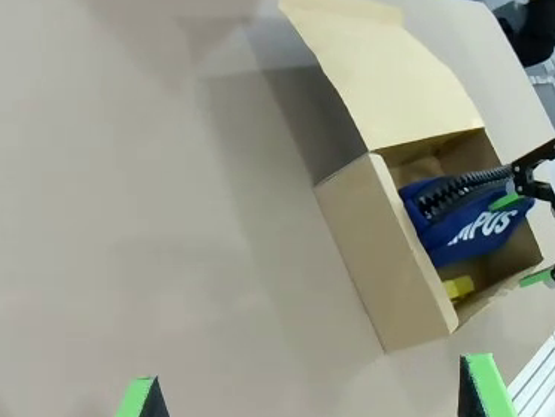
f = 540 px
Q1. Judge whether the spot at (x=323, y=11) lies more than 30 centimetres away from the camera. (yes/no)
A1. Yes

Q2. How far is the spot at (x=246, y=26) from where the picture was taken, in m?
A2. 0.575 metres

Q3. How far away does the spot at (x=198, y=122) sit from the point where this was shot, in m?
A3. 0.490 metres

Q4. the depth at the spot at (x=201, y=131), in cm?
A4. 48.7 centimetres

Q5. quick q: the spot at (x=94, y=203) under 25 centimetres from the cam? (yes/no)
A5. No

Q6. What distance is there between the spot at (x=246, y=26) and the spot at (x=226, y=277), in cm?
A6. 28.9 centimetres

